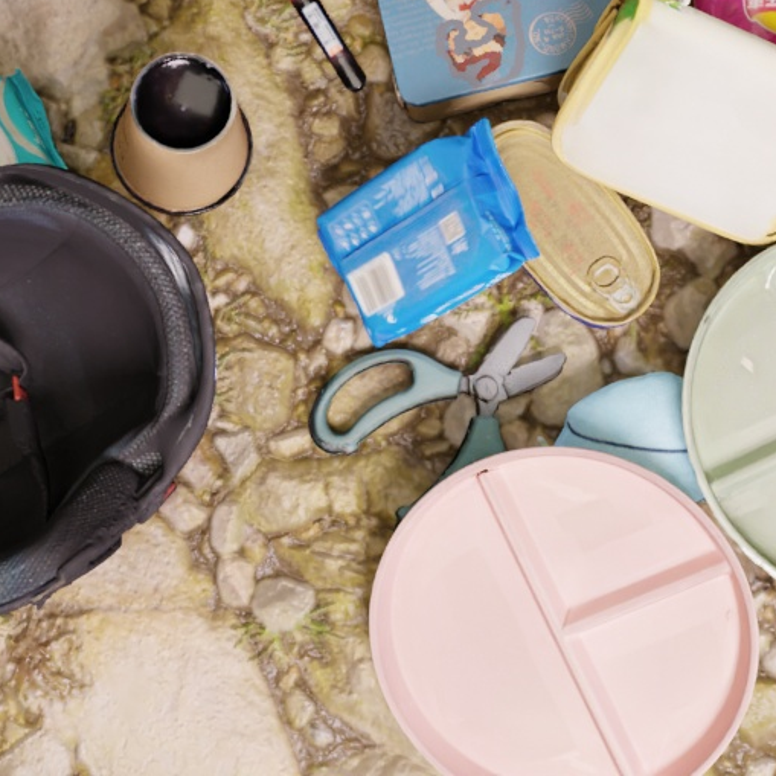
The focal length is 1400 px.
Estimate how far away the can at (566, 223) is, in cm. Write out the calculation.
Edges: (493, 127), (649, 307)
Physical size parallel to the image plane ≈ 15.1 cm
Size in pixels = √((649 − 493)² + (307 − 127)²) = 238 px
Distance = focal length × physical size / size in pixels = 1400 × 15.1 / 238 = 88.8 cm
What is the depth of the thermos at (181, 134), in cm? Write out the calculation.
Edges: (181, 53), (181, 214)
Physical size parallel to the image plane ≈ 10.1 cm
Size in pixels = 214 − 53 = 161 px
Distance = focal length × physical size / size in pixels = 1400 × 10.1 / 161 = 87.8 cm
